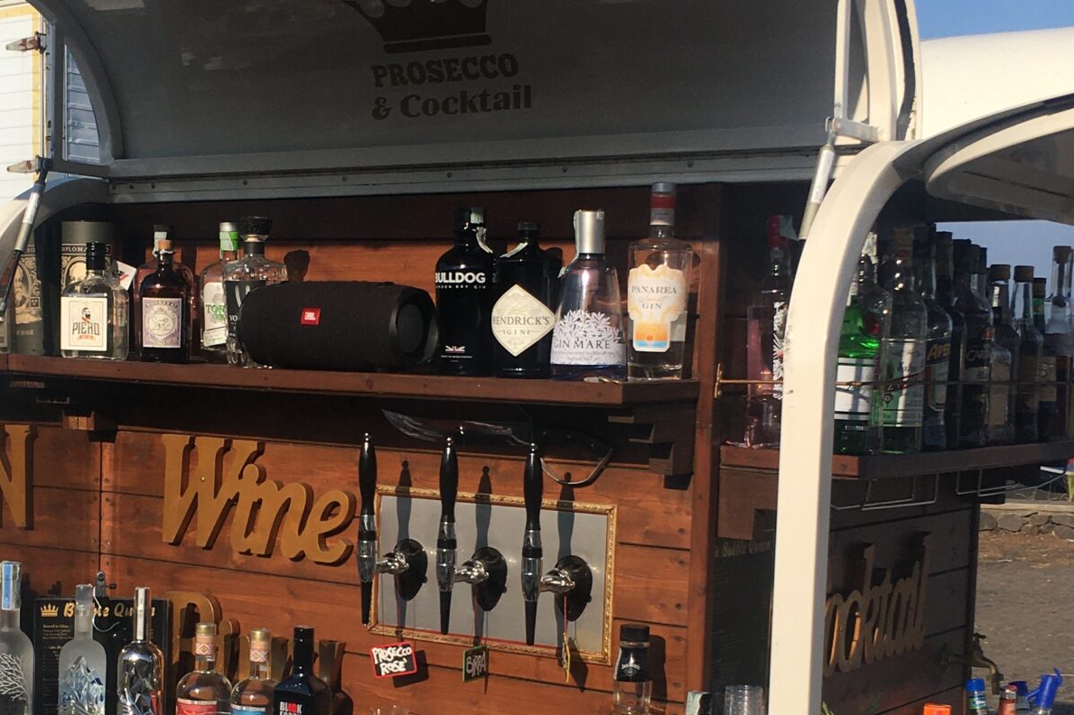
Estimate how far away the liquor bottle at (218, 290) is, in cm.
403.1
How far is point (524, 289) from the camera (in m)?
3.453
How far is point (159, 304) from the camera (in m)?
4.062
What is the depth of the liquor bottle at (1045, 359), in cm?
402.7
